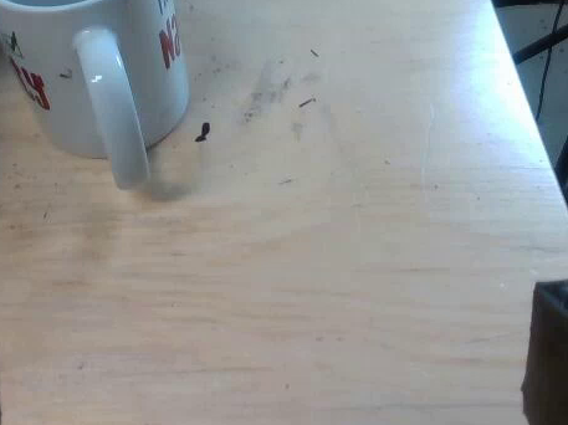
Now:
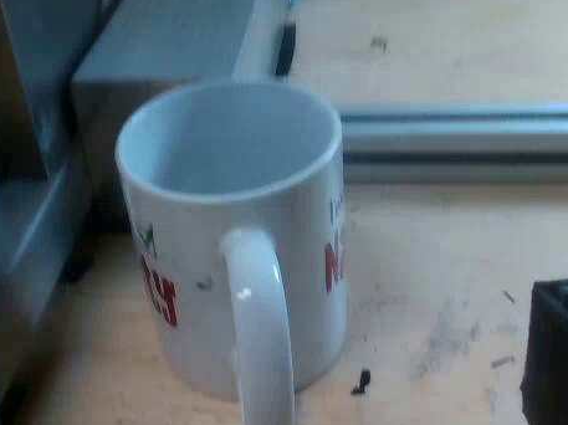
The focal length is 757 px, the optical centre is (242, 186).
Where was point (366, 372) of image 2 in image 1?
[206, 124]
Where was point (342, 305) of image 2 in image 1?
[182, 77]
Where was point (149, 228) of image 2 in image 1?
[12, 34]
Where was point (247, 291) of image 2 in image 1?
[99, 77]
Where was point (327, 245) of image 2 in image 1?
[161, 32]
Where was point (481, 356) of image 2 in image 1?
[291, 100]
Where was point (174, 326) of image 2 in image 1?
[47, 109]
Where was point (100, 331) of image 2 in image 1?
out of view
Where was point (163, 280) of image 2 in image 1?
[31, 74]
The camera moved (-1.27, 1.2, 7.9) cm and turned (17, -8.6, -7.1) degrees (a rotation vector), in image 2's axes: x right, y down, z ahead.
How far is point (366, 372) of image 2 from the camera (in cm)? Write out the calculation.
In image 1: (206, 124)
Lens distortion: small
With the camera's turn undone = (206, 124) rotated by (-17, 8.6, 7.1) degrees = (315, 354)
Shift in x = 315 − 366 = -51 px
Pixels from centre = 315 − 242 = 73 px
Depth = (focal length × move right − pixels from centre × move ahead) ÷ shift = (757 × (-1.27) − 73 × 7.9) ÷ (-51) = (-961.39 − 576.7) ÷ (-51) = -1538.09 ÷ (-51) = 30.2 cm
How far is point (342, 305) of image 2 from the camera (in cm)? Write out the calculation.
In image 1: (182, 77)
Lens distortion: small
With the camera's turn undone = (182, 77) rotated by (-17, 8.6, 7.1) degrees = (296, 304)
Shift in x = 296 − 342 = -46 px
Pixels from centre = 296 − 242 = 54 px
Depth = (focal length × move right − pixels from centre × move ahead) ÷ shift = (757 × (-1.27) − 54 × 7.9) ÷ (-46) = (-961.39 − 426.6) ÷ (-46) = -1387.99 ÷ (-46) = 30.2 cm
